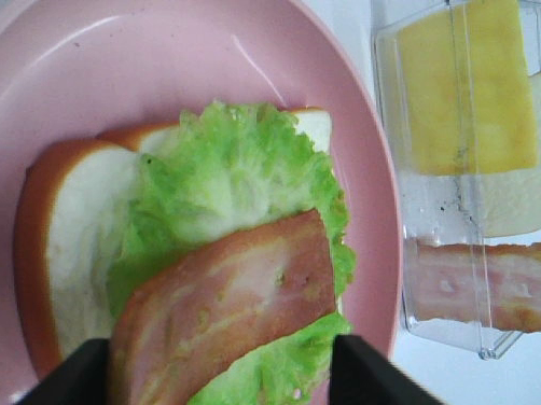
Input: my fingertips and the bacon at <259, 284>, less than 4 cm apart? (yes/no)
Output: no
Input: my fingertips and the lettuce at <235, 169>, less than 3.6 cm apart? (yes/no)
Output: no
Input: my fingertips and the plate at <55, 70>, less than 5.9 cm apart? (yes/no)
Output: no
